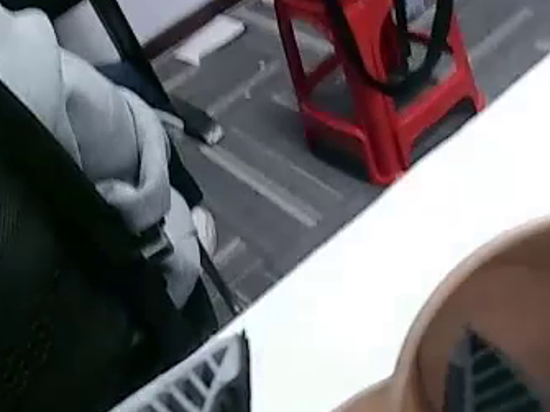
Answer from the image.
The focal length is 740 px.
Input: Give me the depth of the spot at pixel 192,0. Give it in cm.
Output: 223.1 cm.
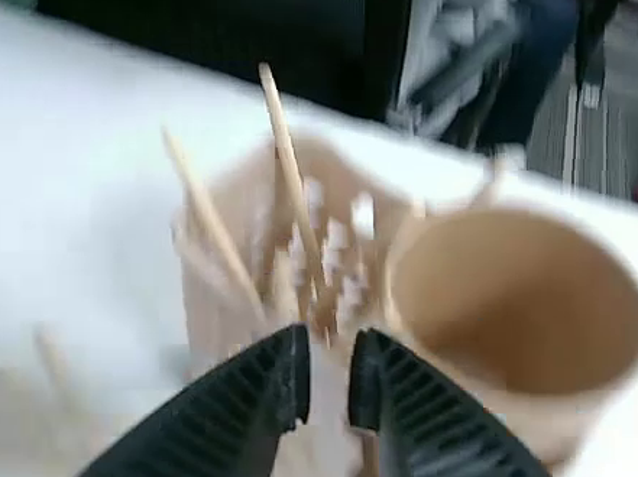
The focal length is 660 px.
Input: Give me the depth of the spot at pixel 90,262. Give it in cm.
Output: 41.1 cm.
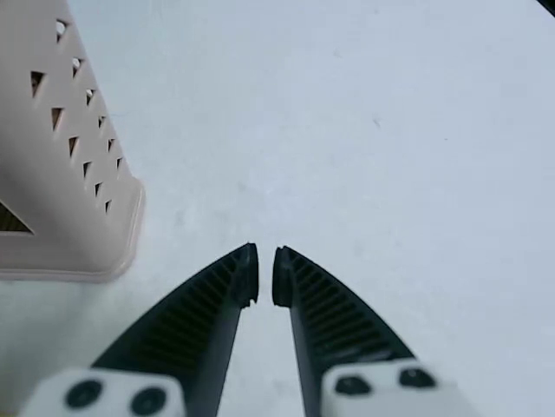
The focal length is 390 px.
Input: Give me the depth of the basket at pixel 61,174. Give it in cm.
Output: 15.0 cm.
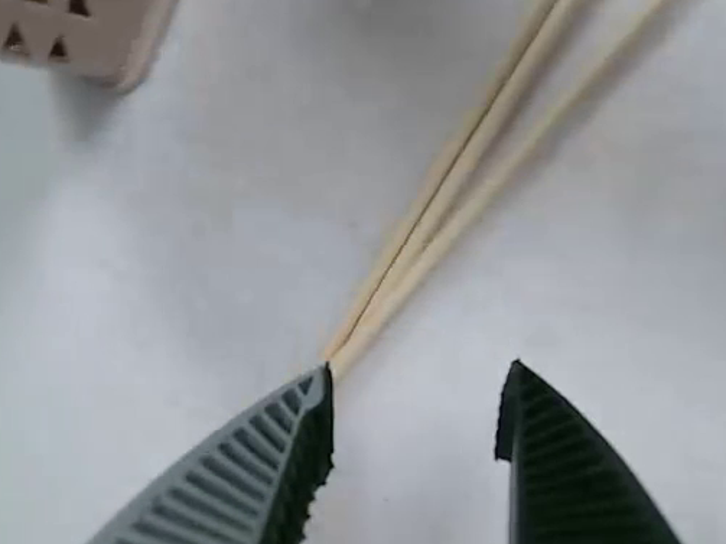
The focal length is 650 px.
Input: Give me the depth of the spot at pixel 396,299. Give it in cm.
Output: 20.5 cm.
